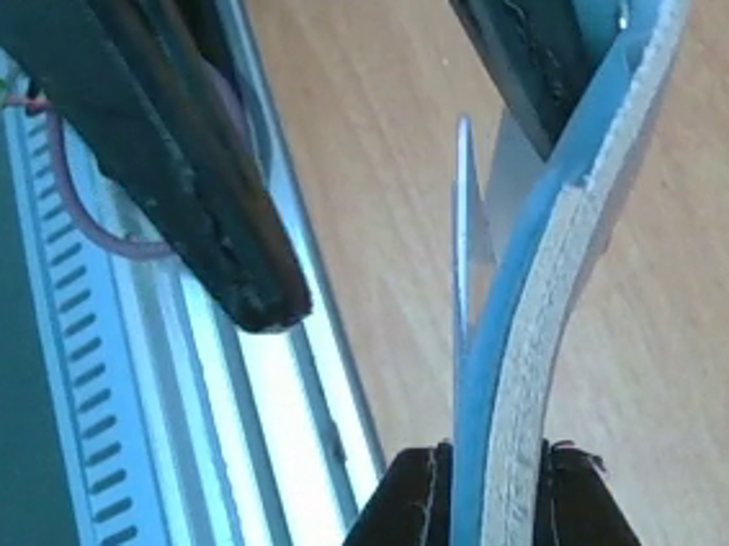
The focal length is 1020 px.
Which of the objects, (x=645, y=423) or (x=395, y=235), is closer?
(x=645, y=423)

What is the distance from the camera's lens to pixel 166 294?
16.45 inches

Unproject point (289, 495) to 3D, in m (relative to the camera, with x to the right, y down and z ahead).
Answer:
(-0.025, 0.078, 0.377)

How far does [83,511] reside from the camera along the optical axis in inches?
16.56

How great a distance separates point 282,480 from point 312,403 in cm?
2.9

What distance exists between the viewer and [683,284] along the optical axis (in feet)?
1.037

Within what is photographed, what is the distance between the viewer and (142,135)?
0.093 meters

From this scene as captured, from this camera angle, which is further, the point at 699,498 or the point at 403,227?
the point at 403,227

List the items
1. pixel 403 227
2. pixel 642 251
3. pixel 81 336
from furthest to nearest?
1. pixel 81 336
2. pixel 403 227
3. pixel 642 251

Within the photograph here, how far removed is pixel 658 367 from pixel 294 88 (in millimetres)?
185

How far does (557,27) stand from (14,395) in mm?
400

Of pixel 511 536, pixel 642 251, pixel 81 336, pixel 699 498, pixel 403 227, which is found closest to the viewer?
pixel 511 536

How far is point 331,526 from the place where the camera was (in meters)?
0.367

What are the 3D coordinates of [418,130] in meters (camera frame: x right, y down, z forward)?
(0.021, -0.054, 0.377)

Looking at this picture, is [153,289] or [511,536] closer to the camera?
[511,536]

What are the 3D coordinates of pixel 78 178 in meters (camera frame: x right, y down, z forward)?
(-0.121, -0.041, 0.449)

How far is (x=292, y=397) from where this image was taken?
1.257 ft

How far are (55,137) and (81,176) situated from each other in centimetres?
2.1

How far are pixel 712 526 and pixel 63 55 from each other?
264 millimetres

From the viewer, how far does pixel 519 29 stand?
0.095 metres

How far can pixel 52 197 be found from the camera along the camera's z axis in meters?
0.462

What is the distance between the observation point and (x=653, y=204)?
32.6 cm
